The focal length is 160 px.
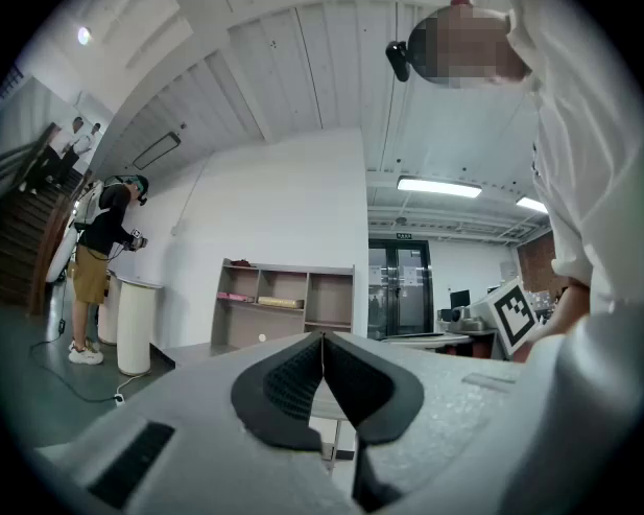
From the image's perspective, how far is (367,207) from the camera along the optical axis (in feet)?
8.90

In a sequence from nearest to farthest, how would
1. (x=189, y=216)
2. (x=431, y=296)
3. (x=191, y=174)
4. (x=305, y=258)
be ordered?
(x=305, y=258), (x=189, y=216), (x=191, y=174), (x=431, y=296)

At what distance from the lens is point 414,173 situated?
6.519ft

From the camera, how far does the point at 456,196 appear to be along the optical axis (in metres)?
2.27

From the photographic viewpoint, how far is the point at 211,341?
0.83 metres

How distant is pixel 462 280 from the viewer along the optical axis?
313.9cm

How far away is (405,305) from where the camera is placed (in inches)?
129.33

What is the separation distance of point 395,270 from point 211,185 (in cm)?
379.2

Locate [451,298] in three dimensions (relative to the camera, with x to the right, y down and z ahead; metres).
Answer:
(2.715, 0.859, 2.719)

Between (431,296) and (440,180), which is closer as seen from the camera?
(440,180)

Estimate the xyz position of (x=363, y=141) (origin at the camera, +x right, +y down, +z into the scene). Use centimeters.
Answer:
(50.6, -140.7, 162.7)

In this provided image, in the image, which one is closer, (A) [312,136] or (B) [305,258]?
(B) [305,258]

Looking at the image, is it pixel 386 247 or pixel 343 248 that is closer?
pixel 343 248

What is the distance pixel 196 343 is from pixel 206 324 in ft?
0.66

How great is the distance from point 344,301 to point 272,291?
1.557ft

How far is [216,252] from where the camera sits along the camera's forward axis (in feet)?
3.91

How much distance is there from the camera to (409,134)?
4.644ft

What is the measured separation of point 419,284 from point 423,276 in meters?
0.24

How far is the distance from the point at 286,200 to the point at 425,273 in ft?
11.95

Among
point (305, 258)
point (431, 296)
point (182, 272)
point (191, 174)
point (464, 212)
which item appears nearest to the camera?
point (305, 258)

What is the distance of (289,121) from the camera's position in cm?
143.0

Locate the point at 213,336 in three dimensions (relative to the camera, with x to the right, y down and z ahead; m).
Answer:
(-0.713, 0.524, 0.855)

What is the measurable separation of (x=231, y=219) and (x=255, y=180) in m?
0.46
